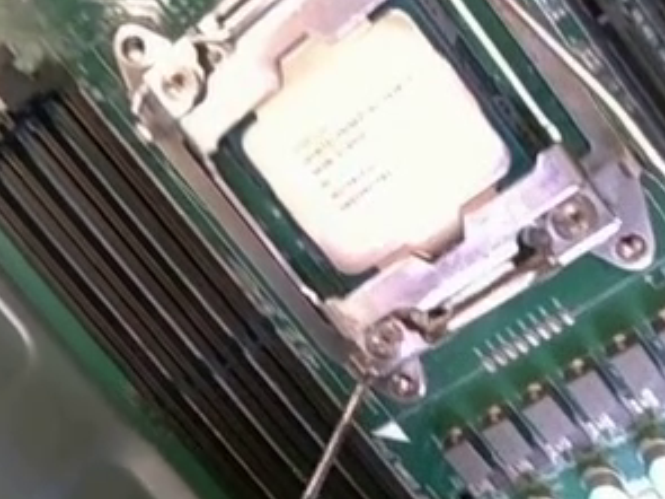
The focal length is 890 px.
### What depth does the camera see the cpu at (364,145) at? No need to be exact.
180 millimetres.

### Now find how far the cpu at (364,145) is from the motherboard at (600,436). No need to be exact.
83 millimetres.

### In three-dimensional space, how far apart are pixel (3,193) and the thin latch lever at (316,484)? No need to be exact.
101 millimetres.

